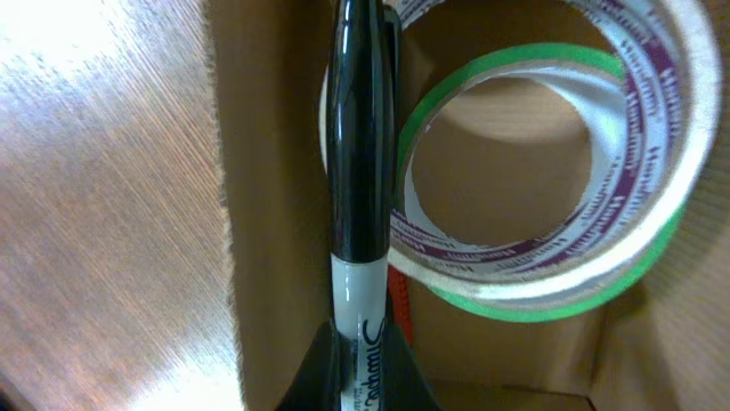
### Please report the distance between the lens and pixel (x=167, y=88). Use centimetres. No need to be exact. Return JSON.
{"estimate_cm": 18}

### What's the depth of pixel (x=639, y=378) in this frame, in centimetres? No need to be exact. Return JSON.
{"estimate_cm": 15}

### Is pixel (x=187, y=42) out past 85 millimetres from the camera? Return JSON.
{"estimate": true}

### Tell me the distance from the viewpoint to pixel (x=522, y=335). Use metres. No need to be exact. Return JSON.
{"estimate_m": 0.18}

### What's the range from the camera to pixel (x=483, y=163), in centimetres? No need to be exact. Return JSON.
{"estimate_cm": 17}

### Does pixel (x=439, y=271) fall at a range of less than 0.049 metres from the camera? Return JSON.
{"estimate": false}

